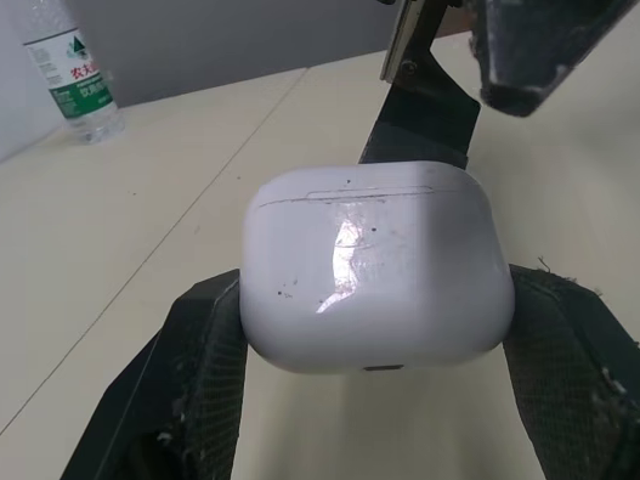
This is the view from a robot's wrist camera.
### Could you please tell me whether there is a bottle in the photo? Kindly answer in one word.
Yes

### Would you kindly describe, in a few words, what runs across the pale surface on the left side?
A thin, dark diagonal line

### Can you tell how much farther the camera is from pixel 96,119 than from pixel 366,237? Report lengths in centimetres.
Approximately 55.6 cm.

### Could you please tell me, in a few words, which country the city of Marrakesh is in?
It is in Morocco

### closer to camera: pixel 163,342 or pixel 327,187?
Pixel 163,342 is nearer.

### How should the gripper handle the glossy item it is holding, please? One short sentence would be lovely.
Hold it gently but securely, as its smooth surface could slip or get scratched.

